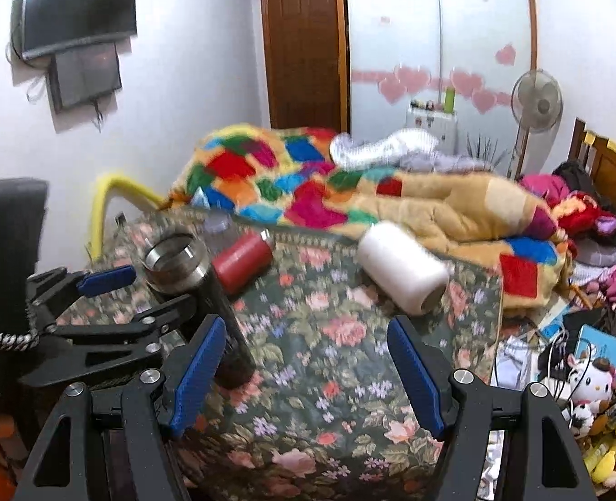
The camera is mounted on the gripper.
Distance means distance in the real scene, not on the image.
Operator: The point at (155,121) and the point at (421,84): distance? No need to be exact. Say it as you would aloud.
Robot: Six feet
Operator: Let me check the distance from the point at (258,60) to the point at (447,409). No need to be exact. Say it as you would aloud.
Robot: Ten feet
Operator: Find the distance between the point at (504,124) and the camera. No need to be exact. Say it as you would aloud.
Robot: Five feet
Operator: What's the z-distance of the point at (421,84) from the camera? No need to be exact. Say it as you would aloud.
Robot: Six feet
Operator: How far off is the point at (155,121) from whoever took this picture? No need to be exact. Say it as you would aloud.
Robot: Five feet
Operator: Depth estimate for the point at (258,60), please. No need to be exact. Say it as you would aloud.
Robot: Eight feet
